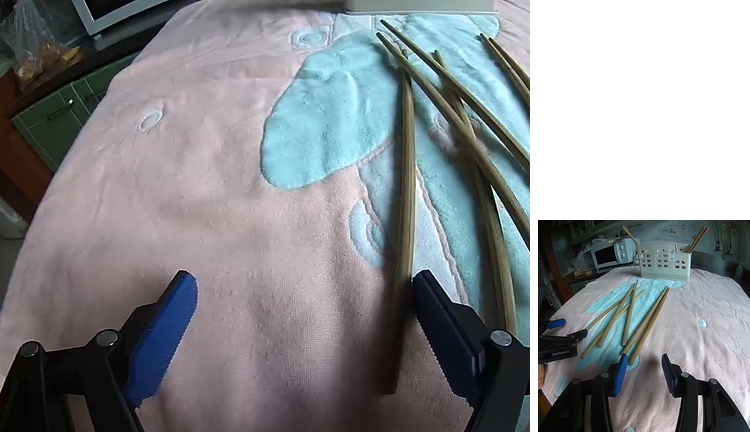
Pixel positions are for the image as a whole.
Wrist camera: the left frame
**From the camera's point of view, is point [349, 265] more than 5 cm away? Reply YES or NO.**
YES

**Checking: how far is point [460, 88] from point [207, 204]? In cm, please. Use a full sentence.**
Point [207, 204] lies at a distance from point [460, 88] of about 17.3 cm.

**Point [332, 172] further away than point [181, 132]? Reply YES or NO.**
NO

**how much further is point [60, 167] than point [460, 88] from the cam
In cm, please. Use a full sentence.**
Compared with point [460, 88], point [60, 167] is farther from the lens by 10.2 cm.

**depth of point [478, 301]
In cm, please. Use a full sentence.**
In this image, the depth of point [478, 301] is roughly 10.1 cm.

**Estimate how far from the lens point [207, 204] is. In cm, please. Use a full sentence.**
By my estimate, point [207, 204] is 16.9 cm from the camera.

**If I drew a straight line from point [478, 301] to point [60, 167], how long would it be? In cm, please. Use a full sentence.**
The distance separating point [478, 301] and point [60, 167] is roughly 34.3 cm.

